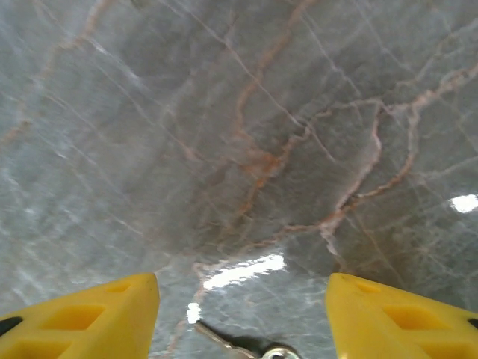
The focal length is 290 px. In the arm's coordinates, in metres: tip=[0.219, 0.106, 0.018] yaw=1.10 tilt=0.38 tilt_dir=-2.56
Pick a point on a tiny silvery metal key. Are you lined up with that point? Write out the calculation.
Tiny silvery metal key: at (222, 340)
Spot straight below the gripper: (249, 276)
Offset right in the picture ~ -0.011 m
Offset up in the picture ~ -0.030 m
Picture right, in the arm's axes = (cos(yaw), sin(yaw)) = (cos(1.10), sin(1.10)) = (0.454, 0.891)
Picture up, in the arm's axes = (-sin(yaw), cos(yaw)) = (-0.891, 0.454)
Move = offset right * picture right + offset up * picture up = -0.011 * (0.454, 0.891) + (-0.030) * (-0.891, 0.454) = (0.022, -0.023) m
New position = tip + move = (0.219, 0.106) + (0.022, -0.023) = (0.241, 0.083) m
Distance to move = sqrt(0.022**2 + (-0.023)**2) = 0.032 m
Lined up (within 0.02 m)? 0.032 >= 0.02, so no
